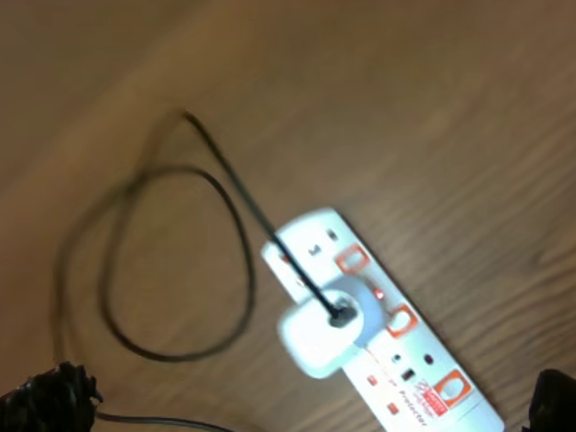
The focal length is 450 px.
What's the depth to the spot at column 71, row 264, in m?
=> The depth is 0.451 meters.
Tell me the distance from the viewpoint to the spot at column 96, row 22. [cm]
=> Close to 41.7 centimeters.
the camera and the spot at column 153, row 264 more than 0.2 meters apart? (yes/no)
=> yes
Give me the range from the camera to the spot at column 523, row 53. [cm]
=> Roughly 33.2 centimeters.
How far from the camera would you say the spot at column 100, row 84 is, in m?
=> I'd say 0.470 meters.
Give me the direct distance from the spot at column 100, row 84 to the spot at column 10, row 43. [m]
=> Estimated: 0.090 meters.
